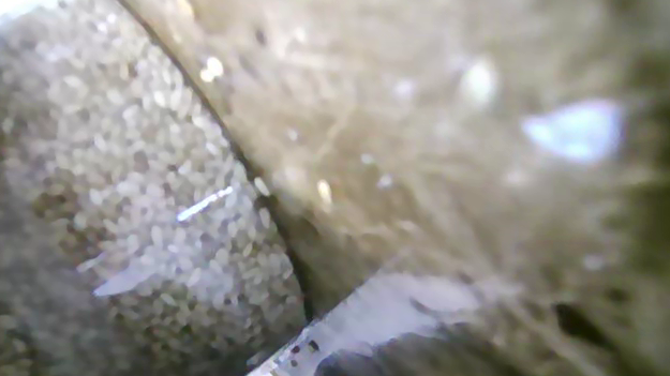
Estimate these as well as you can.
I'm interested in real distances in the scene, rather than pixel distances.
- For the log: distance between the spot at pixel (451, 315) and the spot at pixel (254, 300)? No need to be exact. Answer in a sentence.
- The segment joining the spot at pixel (451, 315) and the spot at pixel (254, 300) has a length of 3 centimetres.
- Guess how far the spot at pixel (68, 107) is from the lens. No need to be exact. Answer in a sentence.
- The photo places the spot at pixel (68, 107) at a depth of 7 centimetres.
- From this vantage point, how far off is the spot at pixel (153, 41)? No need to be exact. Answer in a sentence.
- In camera coordinates, the spot at pixel (153, 41) has a depth of 8 centimetres.
